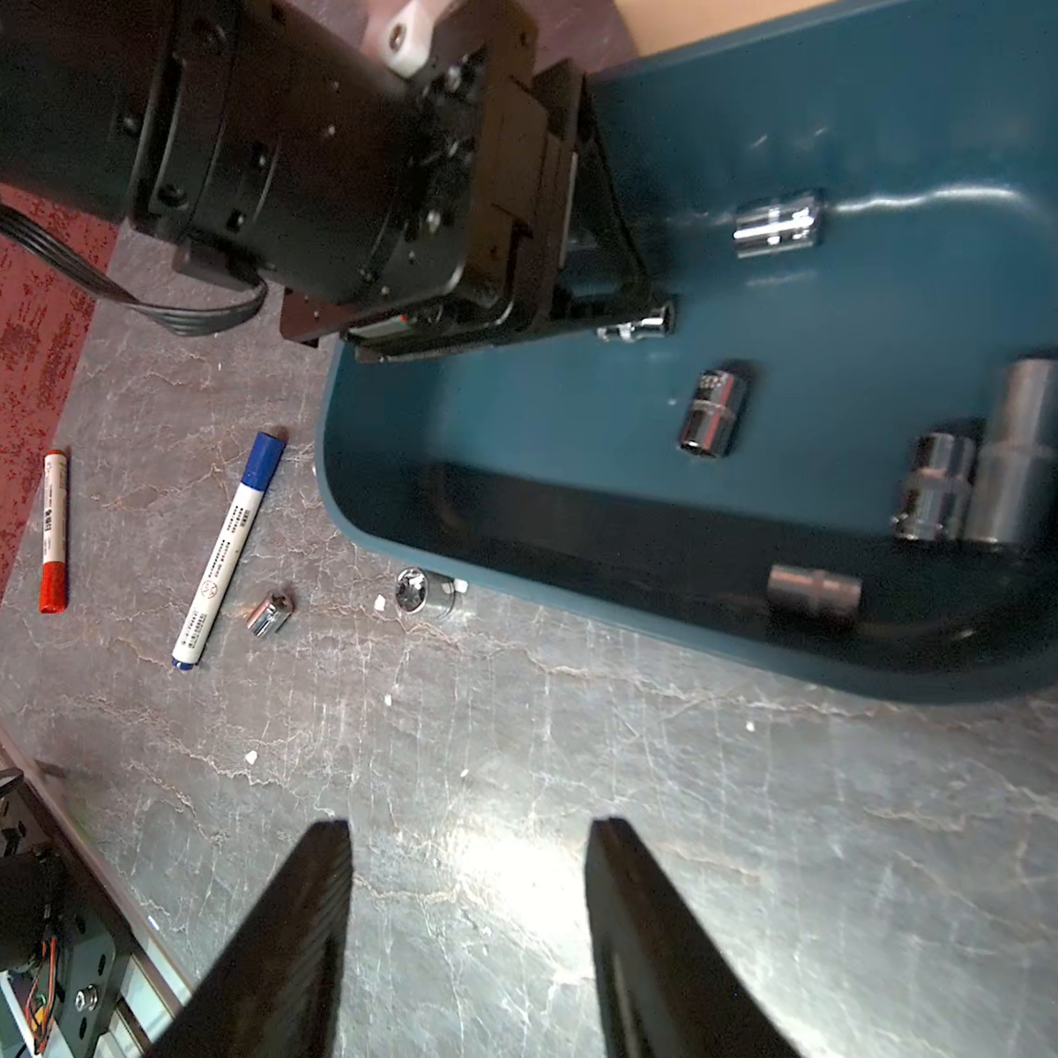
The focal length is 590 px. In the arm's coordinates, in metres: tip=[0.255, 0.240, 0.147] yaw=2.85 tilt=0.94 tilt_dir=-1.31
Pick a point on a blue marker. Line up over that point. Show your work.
Blue marker: pixel (231, 541)
Spot straight below the gripper: (696, 783)
Offset right in the image ≈ -0.257 m
Offset up in the image ≈ 0.113 m
Image right, in the arm's axes = (cos(yaw), sin(yaw)) = (cos(2.85), sin(2.85)) = (-0.958, 0.287)
Image up, in the arm's axes = (-sin(yaw), cos(yaw)) = (-0.287, -0.958)
Move = offset right × image right + offset up × image up = -0.257 × (-0.958, 0.287) + 0.113 × (-0.287, -0.958) = (0.214, -0.182) m
Goal = tip + move = (0.255, 0.240) + (0.214, -0.182) = (0.469, 0.058) m
Length of the move = √(0.214² + (-0.182)²) = 0.281 m
Lined up before moving (within 0.02 m)? 0.281 ≥ 0.02, so no
